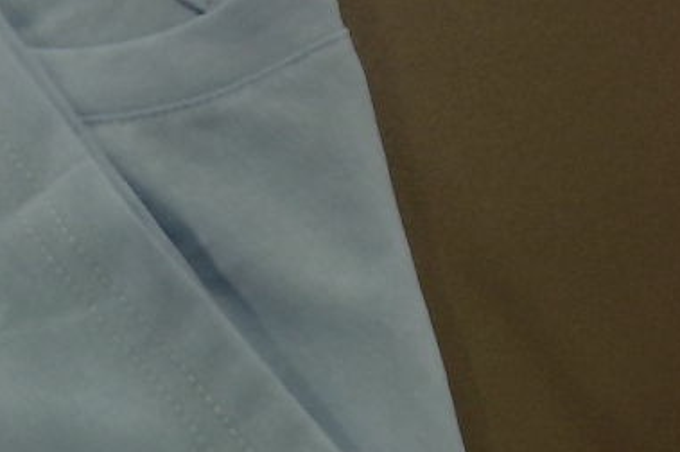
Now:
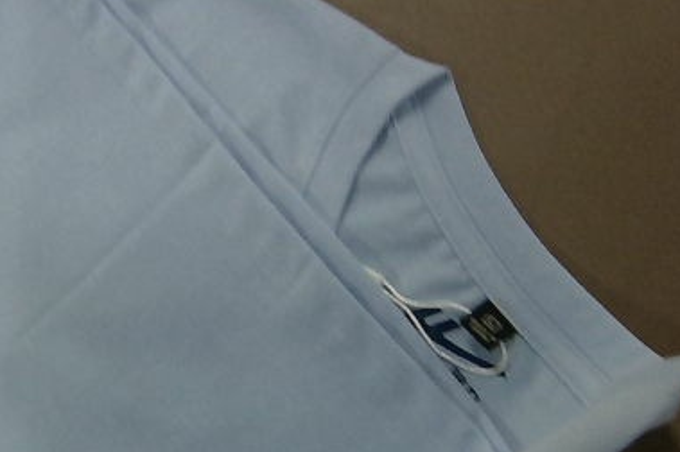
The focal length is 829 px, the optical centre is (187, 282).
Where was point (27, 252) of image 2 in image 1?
out of view
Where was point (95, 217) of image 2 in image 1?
out of view
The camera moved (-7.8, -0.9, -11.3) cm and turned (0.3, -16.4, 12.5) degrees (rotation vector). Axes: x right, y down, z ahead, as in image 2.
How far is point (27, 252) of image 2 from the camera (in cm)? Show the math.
Match in image 1: out of view, so can't triangulate
Depth by eye ≈ 36.3 cm
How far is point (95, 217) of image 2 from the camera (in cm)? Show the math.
Match in image 1: out of view, so can't triangulate
Depth by eye ≈ 35.3 cm
